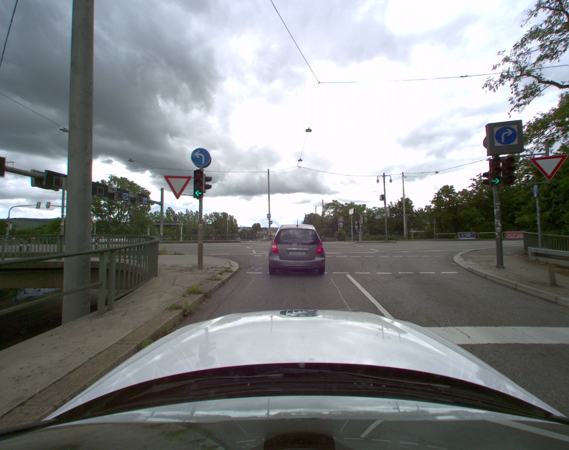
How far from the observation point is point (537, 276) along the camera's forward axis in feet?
18.9

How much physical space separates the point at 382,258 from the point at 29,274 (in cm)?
1581

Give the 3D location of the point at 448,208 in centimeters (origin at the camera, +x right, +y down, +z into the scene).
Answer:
(2862, -291, 3898)

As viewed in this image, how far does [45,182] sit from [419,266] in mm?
25644

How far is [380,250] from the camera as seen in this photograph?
13664 mm

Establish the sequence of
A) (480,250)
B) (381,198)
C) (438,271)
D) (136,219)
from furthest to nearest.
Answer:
(136,219) → (381,198) → (480,250) → (438,271)

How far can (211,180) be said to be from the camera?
788 cm

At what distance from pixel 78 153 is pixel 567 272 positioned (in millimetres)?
11511

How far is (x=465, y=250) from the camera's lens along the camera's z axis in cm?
1254

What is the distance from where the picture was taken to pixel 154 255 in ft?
19.2

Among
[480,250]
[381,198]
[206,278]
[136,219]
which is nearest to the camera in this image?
[206,278]

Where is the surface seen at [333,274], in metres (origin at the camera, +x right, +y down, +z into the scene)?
(1.55, 1.51, 7.22)

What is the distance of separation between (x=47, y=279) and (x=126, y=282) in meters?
9.88

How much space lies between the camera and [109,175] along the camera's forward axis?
241 feet

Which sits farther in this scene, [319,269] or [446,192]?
[446,192]

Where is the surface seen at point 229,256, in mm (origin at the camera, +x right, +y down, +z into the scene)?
(-2555, 1485, 11135)

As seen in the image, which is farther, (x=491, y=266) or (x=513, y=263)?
(x=513, y=263)

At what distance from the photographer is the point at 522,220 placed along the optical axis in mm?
10106

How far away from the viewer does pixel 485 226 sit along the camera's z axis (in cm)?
3365

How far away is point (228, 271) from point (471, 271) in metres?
7.70

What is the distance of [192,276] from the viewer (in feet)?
21.8

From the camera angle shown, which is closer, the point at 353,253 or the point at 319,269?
the point at 319,269

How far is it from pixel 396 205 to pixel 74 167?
43981 mm
